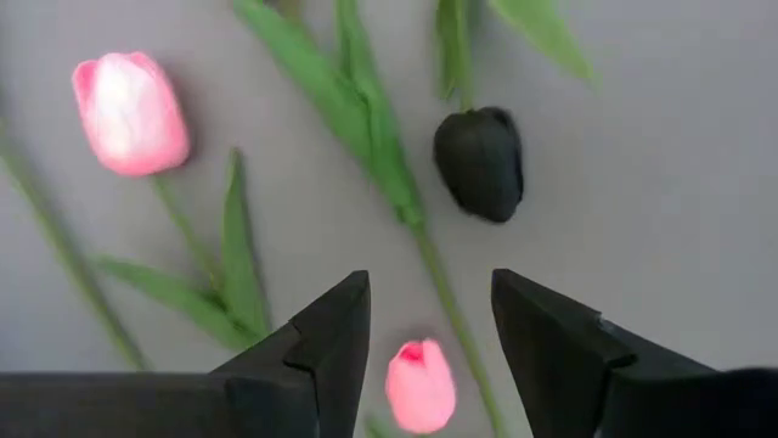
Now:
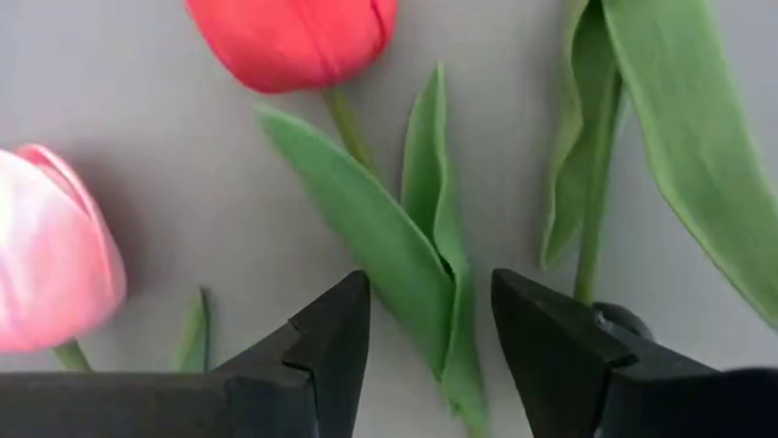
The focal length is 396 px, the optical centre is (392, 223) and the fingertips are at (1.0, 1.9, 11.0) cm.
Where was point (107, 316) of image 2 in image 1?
[179, 159]
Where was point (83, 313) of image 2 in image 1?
[166, 154]
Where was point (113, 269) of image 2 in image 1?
[182, 131]
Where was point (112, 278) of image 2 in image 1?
[182, 136]
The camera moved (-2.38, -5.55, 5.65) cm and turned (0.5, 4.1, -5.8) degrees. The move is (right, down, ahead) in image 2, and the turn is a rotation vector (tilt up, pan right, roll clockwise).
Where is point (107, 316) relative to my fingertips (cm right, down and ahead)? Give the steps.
In image 1: (179, 159)
Lens distortion: small
Corrected for the turn = (179, 159) rotated by (-0.5, -4.1, 5.8) degrees = (149, 136)
Shift in y = 136 - 316 = -180 px
Pixels from centre = 136 - 223 = -87 px
Depth = (focal length * move down - pixels from centre * move ahead) / shift = (396 * (-5.55) - (-87) * 5.65) / (-180) = (-2197.8 - (-491.55)) / (-180) = -1706.25 / (-180) = 9.5 cm
Right of the camera = (x - centre x) * depth / focal length = (107 - 392) * 9.5 / 396 = -6.8 cm
Down from the camera = (y - centre y) * depth / focal length = (316 - 223) * 9.5 / 396 = 2.2 cm
Offset = (right, down, depth) - fingertips = (-6.8, 2.2, 9.5) - (1.0, 1.9, 11.0) = (-7.8, 0.3, -1.5) cm
Between the fingers? no
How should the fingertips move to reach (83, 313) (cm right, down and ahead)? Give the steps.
In image 1: (166, 154)
Lens distortion: small
Corrected for the turn = (166, 154) rotated by (-0.5, -4.1, 5.8) degrees = (136, 130)
Shift in y = 130 - 313 = -183 px
Pixels from centre = 130 - 223 = -93 px
Depth = (focal length * move down - pixels from centre * move ahead) / shift = (396 * (-5.55) - (-93) * 5.65) / (-183) = (-2197.8 - (-525.45)) / (-183) = -1672.35 / (-183) = 9.1 cm
Right of the camera = (x - centre x) * depth / focal length = (83 - 392) * 9.1 / 396 = -7.1 cm
Down from the camera = (y - centre y) * depth / focal length = (313 - 223) * 9.1 / 396 = 2.1 cm
Offset = (right, down, depth) - fingertips = (-7.1, 2.1, 9.1) - (1.0, 1.9, 11.0) = (-8.1, 0.2, -1.9) cm
Between the fingers? no
